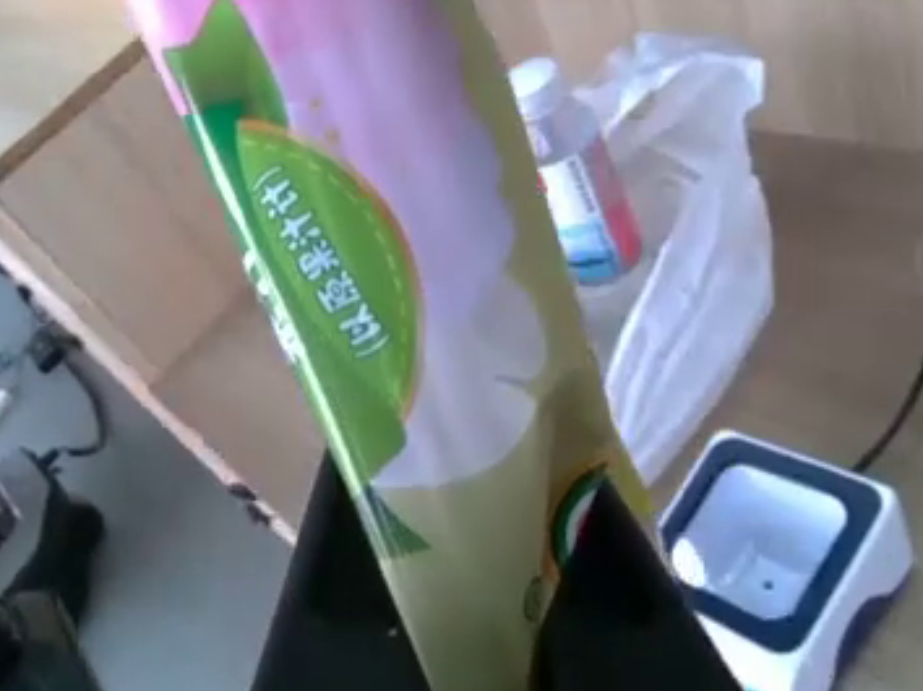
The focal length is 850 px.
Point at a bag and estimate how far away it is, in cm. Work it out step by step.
Location: (673, 95)
Edge pixels: (673, 37), (678, 449)
Size in pixels = √((678 - 673)² + (449 - 37)²) = 412 px
Real size ≈ 25.6 cm
Depth = focal length × real size / size in pixels = 850 × 25.6 / 412 = 52.8 cm
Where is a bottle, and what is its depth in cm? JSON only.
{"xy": [598, 233], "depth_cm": 55.1}
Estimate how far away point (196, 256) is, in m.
0.87
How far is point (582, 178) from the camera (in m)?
0.53
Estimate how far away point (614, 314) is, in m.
0.59
